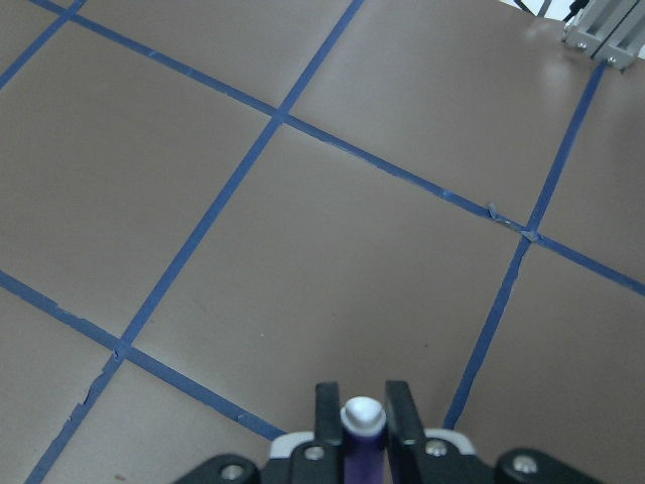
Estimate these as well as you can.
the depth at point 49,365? 34.8 cm
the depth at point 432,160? 42.4 cm
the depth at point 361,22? 47.5 cm
